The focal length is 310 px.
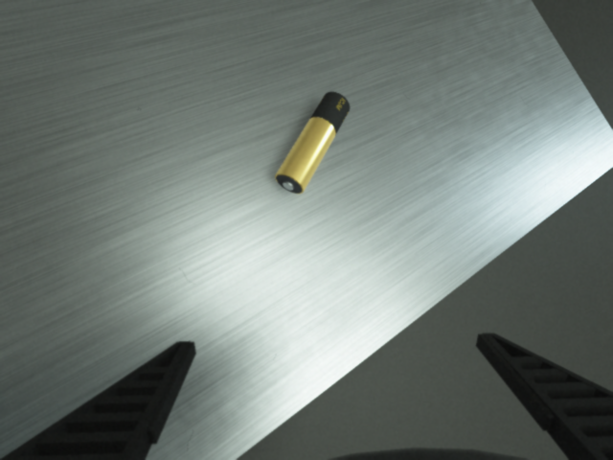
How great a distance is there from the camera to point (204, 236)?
127mm

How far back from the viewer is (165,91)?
0.444 ft

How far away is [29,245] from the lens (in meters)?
0.110

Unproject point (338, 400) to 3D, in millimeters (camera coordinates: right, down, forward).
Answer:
(13, 71, 129)

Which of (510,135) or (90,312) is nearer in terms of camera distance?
(90,312)

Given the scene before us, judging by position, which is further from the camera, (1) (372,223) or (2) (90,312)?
(1) (372,223)

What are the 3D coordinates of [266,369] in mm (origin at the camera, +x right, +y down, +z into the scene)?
(-16, 56, 124)

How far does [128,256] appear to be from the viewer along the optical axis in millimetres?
118

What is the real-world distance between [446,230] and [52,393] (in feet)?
0.582

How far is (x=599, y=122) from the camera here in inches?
8.62

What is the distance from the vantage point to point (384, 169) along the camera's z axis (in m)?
0.159

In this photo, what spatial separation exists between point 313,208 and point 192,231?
0.177 ft

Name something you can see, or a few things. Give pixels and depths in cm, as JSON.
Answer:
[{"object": "battery", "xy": [312, 143], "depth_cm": 13.4}]

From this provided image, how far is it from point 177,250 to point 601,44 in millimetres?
341

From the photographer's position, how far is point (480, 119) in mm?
186

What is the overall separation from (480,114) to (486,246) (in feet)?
0.268

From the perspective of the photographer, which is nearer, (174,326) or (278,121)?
(174,326)

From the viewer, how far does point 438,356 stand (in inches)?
5.76
